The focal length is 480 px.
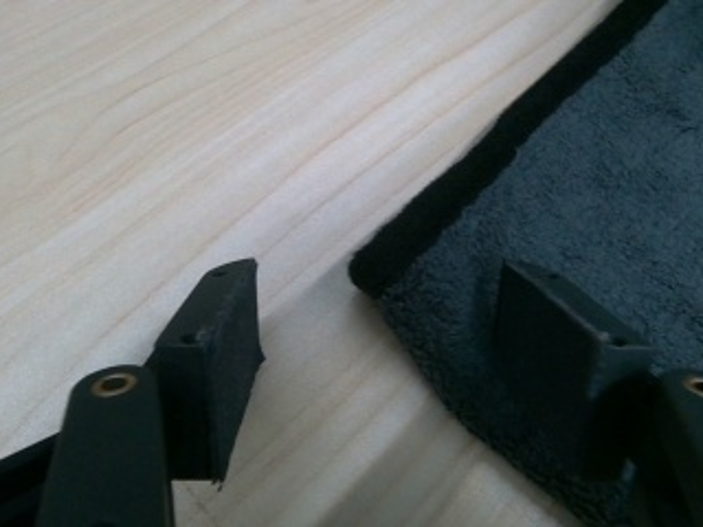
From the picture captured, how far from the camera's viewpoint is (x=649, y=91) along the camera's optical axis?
139 millimetres

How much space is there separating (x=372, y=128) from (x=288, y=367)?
0.074 m

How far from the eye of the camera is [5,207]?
0.394 feet

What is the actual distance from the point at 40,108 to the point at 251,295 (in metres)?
0.101

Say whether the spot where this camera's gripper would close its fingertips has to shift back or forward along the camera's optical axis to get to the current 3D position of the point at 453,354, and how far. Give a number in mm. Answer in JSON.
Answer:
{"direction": "back", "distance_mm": 21}

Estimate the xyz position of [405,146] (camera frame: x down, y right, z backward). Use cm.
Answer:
(-3.4, 1.5, -13.7)

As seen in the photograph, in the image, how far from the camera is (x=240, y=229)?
121mm

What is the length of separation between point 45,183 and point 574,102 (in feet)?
0.475

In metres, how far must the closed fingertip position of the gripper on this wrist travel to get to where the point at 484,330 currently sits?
0.028

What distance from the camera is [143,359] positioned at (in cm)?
10.5

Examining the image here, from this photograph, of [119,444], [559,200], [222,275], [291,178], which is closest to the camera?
[119,444]

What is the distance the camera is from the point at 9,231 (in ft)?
0.384

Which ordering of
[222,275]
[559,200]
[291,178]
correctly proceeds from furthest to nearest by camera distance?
[291,178] → [559,200] → [222,275]

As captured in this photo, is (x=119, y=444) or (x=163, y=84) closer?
(x=119, y=444)

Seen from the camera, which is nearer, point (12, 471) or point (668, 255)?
point (12, 471)

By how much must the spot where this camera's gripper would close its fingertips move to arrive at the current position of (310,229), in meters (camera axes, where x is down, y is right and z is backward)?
(-0.015, -0.017, -0.010)

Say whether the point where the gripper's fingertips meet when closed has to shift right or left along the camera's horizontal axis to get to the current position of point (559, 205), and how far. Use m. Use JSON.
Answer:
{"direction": "right", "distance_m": 0.040}

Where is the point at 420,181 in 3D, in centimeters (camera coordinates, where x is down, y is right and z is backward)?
(-2.3, 1.9, -13.2)

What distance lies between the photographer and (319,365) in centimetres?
10.7

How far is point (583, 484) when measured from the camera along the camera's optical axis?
0.269 feet

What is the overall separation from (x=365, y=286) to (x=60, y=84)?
4.47 inches

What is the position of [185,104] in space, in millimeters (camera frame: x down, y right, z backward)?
(-47, -49, -139)

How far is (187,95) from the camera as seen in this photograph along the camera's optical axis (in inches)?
5.54

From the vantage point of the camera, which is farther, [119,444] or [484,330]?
[484,330]

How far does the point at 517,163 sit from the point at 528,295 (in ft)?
0.143

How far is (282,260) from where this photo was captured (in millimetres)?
118

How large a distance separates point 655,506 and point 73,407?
7.6 centimetres
